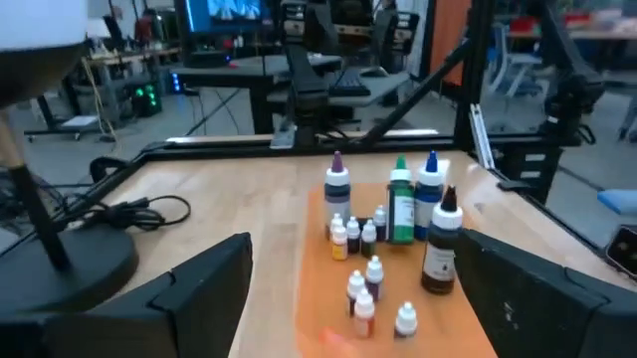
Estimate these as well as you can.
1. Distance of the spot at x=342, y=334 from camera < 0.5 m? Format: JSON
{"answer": true}
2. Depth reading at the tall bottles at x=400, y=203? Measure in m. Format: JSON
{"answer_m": 0.40}
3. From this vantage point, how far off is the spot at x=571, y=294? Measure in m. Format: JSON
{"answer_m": 0.06}
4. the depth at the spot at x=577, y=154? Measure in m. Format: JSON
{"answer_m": 2.84}
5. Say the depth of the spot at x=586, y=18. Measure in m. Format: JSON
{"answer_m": 3.49}
